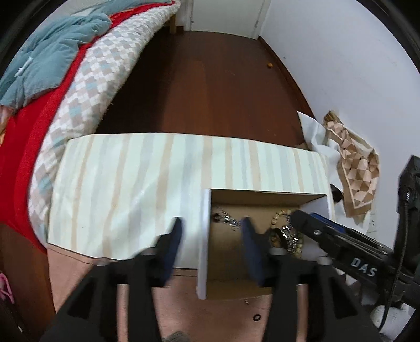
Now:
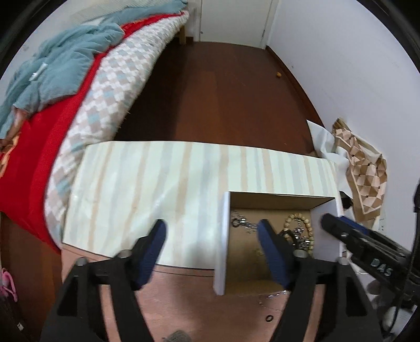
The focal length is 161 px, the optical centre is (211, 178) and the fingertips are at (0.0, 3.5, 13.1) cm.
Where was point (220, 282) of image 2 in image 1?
[202, 283]
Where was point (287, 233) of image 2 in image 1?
[274, 231]
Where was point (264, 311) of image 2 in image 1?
[251, 310]
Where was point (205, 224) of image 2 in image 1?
[187, 220]
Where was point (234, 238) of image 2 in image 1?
[217, 236]
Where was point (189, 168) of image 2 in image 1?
[170, 161]
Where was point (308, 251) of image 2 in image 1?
[296, 250]
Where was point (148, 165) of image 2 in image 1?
[128, 158]
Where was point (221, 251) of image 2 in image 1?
[202, 250]
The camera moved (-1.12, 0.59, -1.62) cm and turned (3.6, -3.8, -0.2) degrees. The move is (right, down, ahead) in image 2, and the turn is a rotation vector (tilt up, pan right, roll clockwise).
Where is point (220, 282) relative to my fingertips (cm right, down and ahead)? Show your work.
In image 1: (202, 283)
Lens distortion: too large to triangulate
Depth by eye ~ 14.3 cm
Right of the camera ~ 1.0 cm
Down from the camera ~ 10.9 cm
From the fingertips = (right, down, depth) - fingertips = (1.0, 10.9, 14.3) - (0.0, 3.5, 13.1) = (1.0, 7.4, 1.2) cm
Between the fingers? no
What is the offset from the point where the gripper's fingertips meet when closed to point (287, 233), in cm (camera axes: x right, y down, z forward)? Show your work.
In image 1: (274, 231)
Lens distortion: too large to triangulate
Depth by eye ~ 21.8 cm
Right of the camera ~ 11.7 cm
Down from the camera ~ 8.5 cm
From the fingertips = (right, down, depth) - fingertips = (11.7, 8.5, 21.8) - (0.0, 3.5, 13.1) = (11.7, 5.0, 8.7) cm
Between the fingers? no
